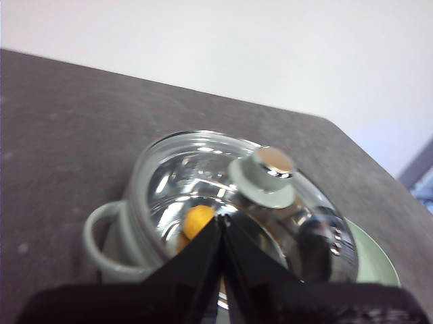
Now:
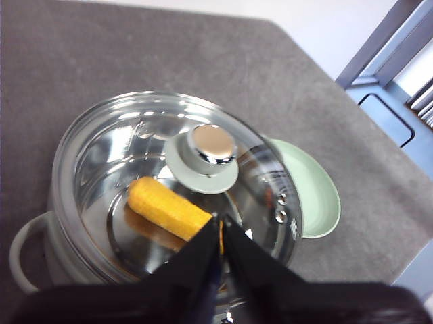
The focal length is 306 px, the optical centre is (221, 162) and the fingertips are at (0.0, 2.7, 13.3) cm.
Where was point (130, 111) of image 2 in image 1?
[201, 146]
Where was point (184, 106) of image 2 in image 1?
[246, 151]
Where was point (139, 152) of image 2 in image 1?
[201, 191]
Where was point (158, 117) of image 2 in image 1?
[222, 157]
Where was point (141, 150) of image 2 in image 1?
[203, 190]
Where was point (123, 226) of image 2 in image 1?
[173, 251]
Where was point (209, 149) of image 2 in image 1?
[271, 164]
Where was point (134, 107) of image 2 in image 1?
[205, 144]
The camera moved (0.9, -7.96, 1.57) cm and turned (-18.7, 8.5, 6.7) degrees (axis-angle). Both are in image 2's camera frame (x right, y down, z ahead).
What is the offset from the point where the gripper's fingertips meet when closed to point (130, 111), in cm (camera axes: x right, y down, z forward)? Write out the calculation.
Same point in image 1: (201, 146)
Lens distortion: small
Corrected for the turn = (201, 146) rotated by (18.7, -8.5, -6.7) degrees = (143, 44)
Disparity in y = 44 - 111 = -67 px
Pixels from centre = 44 - 162 = -118 px
Depth = (focal length × move down - pixels from centre × move ahead) / disparity = (306 × (-7.96) - (-118) × 1.57) / (-67) = (-2435.76 - (-185.26)) / (-67) = -2250.5 / (-67) = 33.6 cm
Right of the camera = (x - centre x) × depth / focal length = (130 - 221) × 33.6 / 306 = -10.0 cm
Down from the camera = (y - centre y) × depth / focal length = (111 - 162) × 33.6 / 306 = -5.6 cm
From the fingertips = (right, down, depth) - fingertips = (-10.0, -5.6, 33.6) - (0.0, 2.7, 13.3) = (-10.0, -8.3, 20.3) cm
Between the fingers? no
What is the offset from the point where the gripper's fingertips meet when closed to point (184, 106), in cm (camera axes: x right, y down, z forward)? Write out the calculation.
Same point in image 1: (246, 151)
Lens distortion: small
Corrected for the turn = (246, 151) rotated by (18.7, -8.5, -6.7) degrees = (193, 46)
Disparity in y = 46 - 106 = -60 px
Pixels from centre = 46 - 162 = -116 px
Depth = (focal length × move down - pixels from centre × move ahead) / disparity = (306 × (-7.96) - (-116) × 1.57) / (-60) = (-2435.76 - (-182.12)) / (-60) = -2253.64 / (-60) = 37.6 cm
Right of the camera = (x - centre x) × depth / focal length = (184 - 221) × 37.6 / 306 = -4.5 cm
Down from the camera = (y - centre y) × depth / focal length = (106 - 162) × 37.6 / 306 = -6.9 cm
From the fingertips = (right, down, depth) - fingertips = (-4.5, -6.9, 37.6) - (0.0, 2.7, 13.3) = (-4.5, -9.6, 24.3) cm
Between the fingers? no
